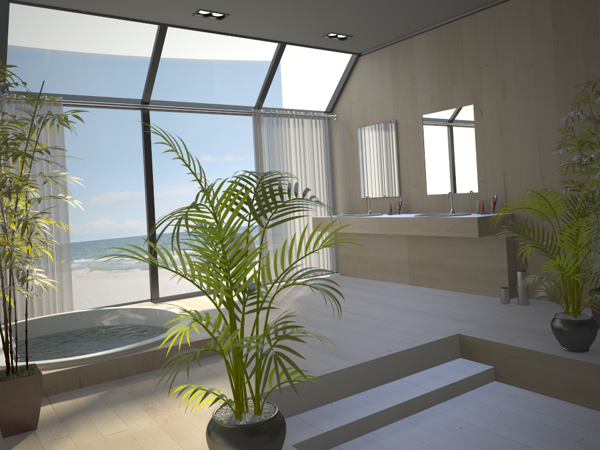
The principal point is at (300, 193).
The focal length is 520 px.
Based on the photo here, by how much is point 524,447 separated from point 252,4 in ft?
12.7

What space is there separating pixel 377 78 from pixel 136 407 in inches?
182

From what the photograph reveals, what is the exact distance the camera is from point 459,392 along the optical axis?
10.6 feet

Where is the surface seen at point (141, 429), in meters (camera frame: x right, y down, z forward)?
(-0.73, 1.09, 2.39)

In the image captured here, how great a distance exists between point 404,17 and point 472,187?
1818 millimetres

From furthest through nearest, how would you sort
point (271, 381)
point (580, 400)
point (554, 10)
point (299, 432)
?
point (554, 10)
point (580, 400)
point (299, 432)
point (271, 381)

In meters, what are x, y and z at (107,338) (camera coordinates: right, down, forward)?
(-1.49, 1.12, 4.02)

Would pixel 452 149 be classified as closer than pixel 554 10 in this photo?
No

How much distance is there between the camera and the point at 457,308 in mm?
4462

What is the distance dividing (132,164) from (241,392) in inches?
566

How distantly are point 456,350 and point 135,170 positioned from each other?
43.8 ft

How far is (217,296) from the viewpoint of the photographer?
2094mm

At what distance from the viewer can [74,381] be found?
9.73 ft

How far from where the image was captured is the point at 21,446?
2.28 m

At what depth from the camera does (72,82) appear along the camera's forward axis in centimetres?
1473

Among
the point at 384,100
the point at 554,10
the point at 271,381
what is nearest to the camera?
the point at 271,381

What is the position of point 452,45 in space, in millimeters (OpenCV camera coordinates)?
(1548, -1506, 5262)

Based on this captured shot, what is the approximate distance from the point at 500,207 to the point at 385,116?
1.81 metres

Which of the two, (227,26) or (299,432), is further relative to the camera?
(227,26)

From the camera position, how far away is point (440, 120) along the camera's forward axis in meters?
5.43

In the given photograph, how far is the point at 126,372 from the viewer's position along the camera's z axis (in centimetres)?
314

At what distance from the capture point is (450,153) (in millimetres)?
5341

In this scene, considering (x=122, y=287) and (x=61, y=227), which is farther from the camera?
(x=122, y=287)
